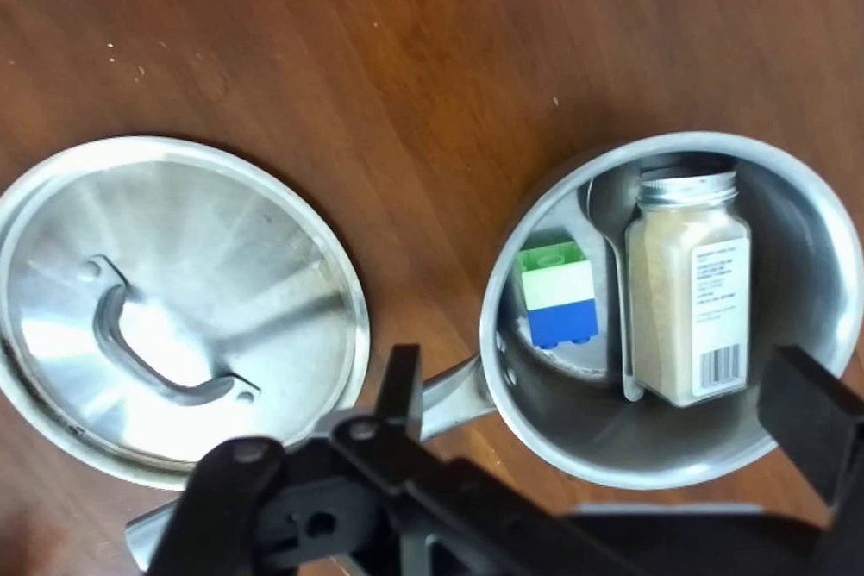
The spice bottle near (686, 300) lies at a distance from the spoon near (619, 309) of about 4.3 centimetres.
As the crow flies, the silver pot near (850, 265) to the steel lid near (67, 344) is 36.9 centimetres.
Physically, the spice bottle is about 10.2 centimetres in length.
